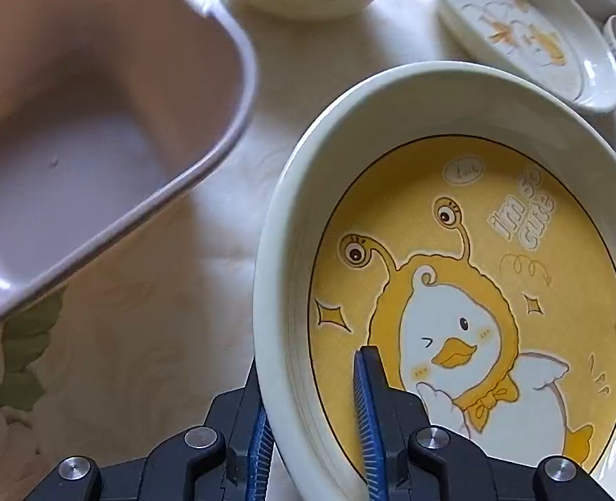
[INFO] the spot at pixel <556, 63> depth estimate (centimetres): 25.6
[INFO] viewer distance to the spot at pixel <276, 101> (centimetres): 18.5
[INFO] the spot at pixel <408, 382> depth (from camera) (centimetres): 12.7
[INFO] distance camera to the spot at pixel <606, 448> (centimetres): 13.0
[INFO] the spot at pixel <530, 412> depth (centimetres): 13.3
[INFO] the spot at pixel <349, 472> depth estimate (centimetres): 10.6
